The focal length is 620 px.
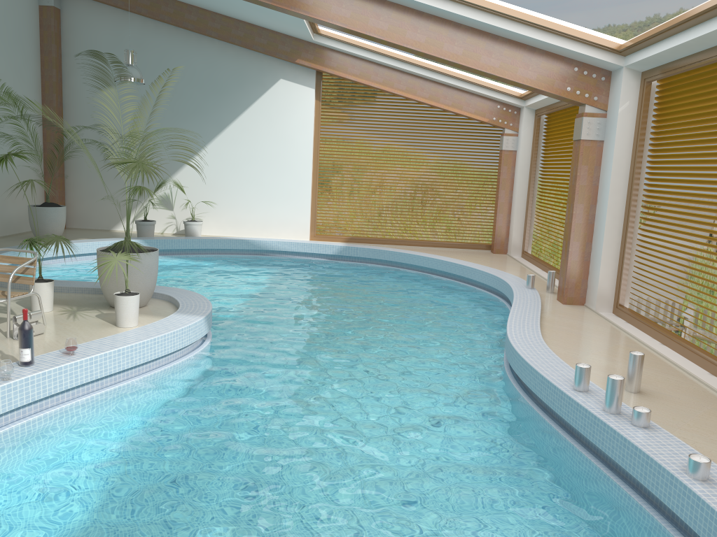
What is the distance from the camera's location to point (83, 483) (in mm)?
3722

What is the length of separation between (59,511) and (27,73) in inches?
456

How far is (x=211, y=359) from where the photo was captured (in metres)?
6.15

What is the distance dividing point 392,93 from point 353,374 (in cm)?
846

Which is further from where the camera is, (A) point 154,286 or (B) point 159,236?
(B) point 159,236

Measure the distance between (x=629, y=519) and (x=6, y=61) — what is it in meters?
12.8

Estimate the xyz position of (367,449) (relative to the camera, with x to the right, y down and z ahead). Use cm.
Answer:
(6, 127, 437)

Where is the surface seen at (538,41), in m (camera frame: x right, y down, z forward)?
(2.20, -2.77, 7.58)

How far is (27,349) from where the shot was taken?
4671 millimetres

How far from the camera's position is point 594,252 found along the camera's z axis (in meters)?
8.15

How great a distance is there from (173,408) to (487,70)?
5670 millimetres

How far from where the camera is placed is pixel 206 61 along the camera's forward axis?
517 inches

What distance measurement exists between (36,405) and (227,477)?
6.04ft

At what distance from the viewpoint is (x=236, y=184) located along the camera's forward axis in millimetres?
13542

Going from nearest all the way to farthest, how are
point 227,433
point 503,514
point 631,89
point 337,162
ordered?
1. point 503,514
2. point 227,433
3. point 631,89
4. point 337,162

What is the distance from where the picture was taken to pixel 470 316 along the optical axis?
855 centimetres

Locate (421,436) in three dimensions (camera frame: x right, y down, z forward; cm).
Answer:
(47, 125, 462)

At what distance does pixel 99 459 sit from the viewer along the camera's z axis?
4.02 m

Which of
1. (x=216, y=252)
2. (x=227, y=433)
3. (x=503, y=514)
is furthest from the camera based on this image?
(x=216, y=252)

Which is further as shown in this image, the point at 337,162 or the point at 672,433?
the point at 337,162

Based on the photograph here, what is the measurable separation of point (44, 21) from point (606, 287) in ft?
39.5

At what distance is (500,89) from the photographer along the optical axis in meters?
12.3

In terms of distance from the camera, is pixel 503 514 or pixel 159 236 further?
pixel 159 236
